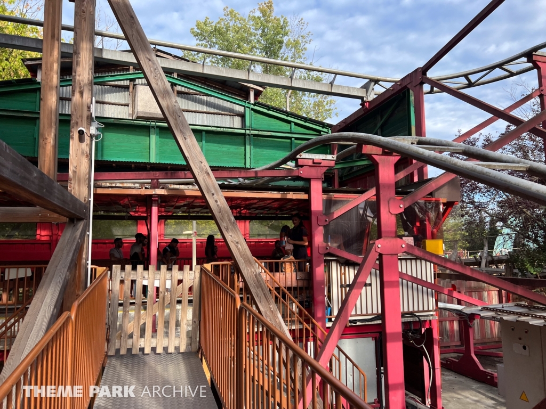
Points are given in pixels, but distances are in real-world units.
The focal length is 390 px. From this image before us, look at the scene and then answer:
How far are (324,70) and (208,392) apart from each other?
12219 millimetres

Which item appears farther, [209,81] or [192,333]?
[209,81]

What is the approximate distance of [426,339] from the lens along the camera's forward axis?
428 inches

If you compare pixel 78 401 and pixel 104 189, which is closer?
pixel 78 401

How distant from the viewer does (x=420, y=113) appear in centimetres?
1216

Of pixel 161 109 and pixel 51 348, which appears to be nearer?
pixel 51 348

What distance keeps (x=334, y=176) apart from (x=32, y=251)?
1133cm

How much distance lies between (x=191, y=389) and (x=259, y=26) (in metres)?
36.5

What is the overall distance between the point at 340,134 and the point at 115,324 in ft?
16.1

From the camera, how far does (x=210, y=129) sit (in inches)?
559

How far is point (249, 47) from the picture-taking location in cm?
3516

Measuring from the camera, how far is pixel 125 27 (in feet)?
15.0

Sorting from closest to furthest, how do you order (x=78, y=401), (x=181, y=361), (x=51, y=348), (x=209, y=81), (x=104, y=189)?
1. (x=51, y=348)
2. (x=78, y=401)
3. (x=181, y=361)
4. (x=104, y=189)
5. (x=209, y=81)

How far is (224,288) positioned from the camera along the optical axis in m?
4.27

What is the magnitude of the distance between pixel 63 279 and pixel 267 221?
12.9m

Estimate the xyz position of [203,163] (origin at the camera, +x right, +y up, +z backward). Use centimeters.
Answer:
(-83, 49, -462)

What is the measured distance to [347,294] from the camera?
5.79 m

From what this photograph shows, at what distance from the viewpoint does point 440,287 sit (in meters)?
7.98

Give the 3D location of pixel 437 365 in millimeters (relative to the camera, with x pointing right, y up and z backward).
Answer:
(4561, -4472, -10711)

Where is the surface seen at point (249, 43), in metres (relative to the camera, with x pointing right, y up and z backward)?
(-2.15, 14.97, -35.84)

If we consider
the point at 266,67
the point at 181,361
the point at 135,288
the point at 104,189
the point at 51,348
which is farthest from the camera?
the point at 266,67

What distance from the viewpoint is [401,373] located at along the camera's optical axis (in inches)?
218

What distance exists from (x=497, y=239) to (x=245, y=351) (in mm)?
37721
